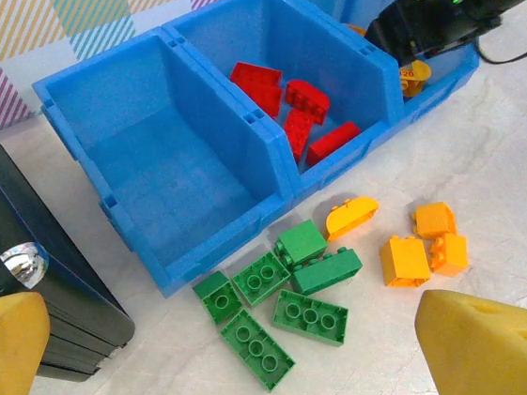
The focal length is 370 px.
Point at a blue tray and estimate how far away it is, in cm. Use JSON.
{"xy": [192, 171], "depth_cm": 44.1}
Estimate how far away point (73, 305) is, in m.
0.212
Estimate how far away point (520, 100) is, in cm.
49.2
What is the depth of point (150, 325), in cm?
35.1
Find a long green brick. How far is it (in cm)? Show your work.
Pixel: (317, 275)
Edge pixels: (292, 284), (357, 257)
Apparent size = sqrt((357 - 292)**2 + (284 - 257)**2) = 70 px
True size ~ 6.7 cm
Depth = focal length * true size / apparent size = 370 * 6.7 / 70 = 35.4 cm
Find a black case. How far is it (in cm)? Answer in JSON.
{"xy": [0, 242], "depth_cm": 17.0}
